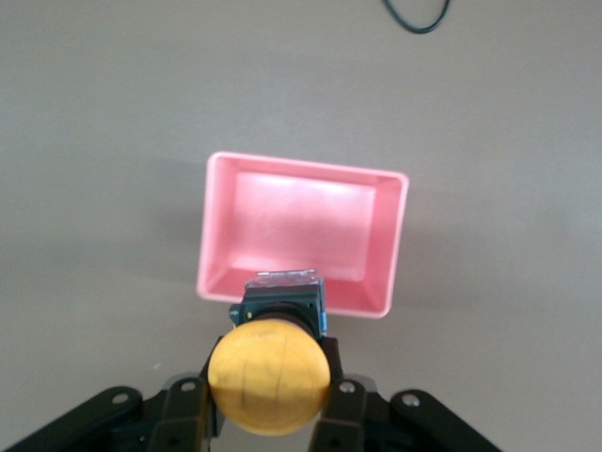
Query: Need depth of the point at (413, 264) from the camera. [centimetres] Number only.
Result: 34.1
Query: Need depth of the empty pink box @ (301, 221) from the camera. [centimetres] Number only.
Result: 33.4
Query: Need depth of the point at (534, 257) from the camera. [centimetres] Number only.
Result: 34.1
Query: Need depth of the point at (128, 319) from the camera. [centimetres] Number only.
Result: 34.4
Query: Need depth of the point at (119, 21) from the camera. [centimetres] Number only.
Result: 31.6
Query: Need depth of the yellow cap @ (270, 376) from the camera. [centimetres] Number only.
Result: 10.9
